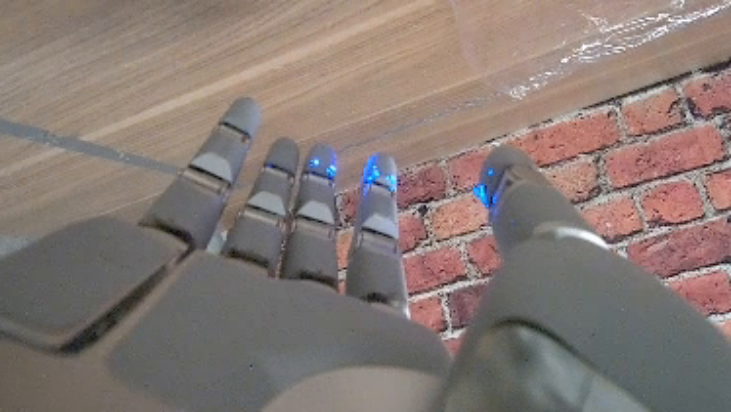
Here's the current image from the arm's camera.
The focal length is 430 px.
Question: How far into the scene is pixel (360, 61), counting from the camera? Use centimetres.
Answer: 33.1 cm

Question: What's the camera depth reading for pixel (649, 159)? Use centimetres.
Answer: 71.2 cm

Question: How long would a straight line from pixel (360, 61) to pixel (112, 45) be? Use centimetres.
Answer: 17.0 cm

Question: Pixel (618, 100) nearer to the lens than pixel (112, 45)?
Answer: no

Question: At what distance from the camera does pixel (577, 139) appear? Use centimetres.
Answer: 73.4 cm

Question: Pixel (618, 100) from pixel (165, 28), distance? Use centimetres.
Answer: 73.8 cm

